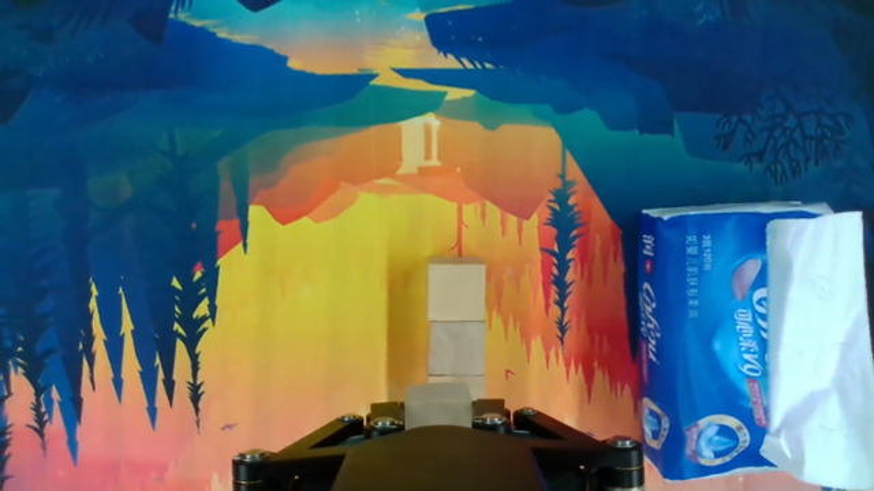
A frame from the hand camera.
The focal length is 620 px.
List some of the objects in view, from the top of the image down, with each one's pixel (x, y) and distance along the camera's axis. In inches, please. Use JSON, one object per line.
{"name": "white wooden block", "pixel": [456, 287], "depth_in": 12.3}
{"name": "blue tissue pack", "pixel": [702, 296], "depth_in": 12.0}
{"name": "white wooden block", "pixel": [456, 348], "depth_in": 12.5}
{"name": "white wooden block", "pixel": [475, 385], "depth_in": 12.6}

